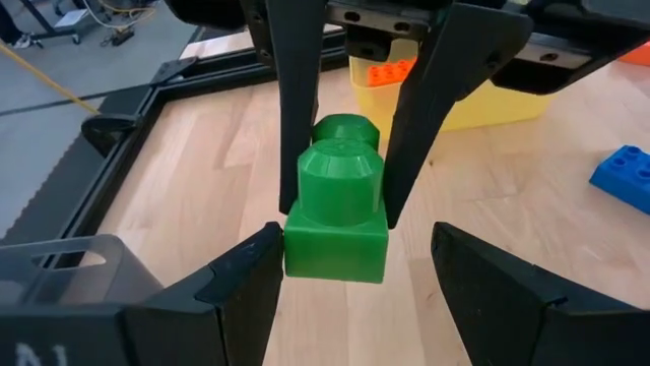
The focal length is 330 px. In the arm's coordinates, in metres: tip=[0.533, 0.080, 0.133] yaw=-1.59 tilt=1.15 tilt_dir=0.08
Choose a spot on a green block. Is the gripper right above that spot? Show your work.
Green block: pixel (335, 209)
Where the gripper would land: (358, 243)
Gap right in the picture ≈ -0.004 m
Gap up in the picture ≈ -0.003 m
Picture right, in the arm's axes = (cos(yaw), sin(yaw)) = (cos(-1.59), sin(-1.59)) = (-0.019, -1.000)
Picture up, in the arm's axes = (-sin(yaw), cos(yaw)) = (1.000, -0.019)
Move = gap right · picture right + gap up · picture up = -0.004 · (-0.019, -1.000) + (-0.003) · (1.000, -0.019) = (-0.003, 0.004) m
Target = tip + move = (0.533, 0.080) + (-0.003, 0.004) = (0.530, 0.084) m
Distance to move = √((-0.003)² + 0.004²) = 0.005 m
Lined up (within 0.02 m)? 0.005 < 0.02, so yes
